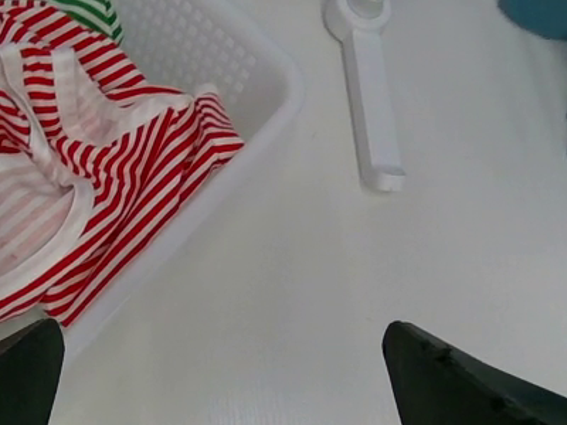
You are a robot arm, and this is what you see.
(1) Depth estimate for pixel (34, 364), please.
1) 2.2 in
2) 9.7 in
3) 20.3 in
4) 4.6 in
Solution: 4)
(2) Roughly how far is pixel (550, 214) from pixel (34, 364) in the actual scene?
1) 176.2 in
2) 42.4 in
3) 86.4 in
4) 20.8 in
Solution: 4)
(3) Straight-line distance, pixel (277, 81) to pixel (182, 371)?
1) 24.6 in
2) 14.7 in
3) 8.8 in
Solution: 3)
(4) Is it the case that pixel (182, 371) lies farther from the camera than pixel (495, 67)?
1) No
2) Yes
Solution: 1)
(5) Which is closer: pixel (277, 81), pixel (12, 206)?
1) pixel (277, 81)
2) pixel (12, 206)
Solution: 2)
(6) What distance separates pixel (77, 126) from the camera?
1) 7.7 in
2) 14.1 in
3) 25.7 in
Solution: 2)
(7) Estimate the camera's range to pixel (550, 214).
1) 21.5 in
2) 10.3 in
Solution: 1)
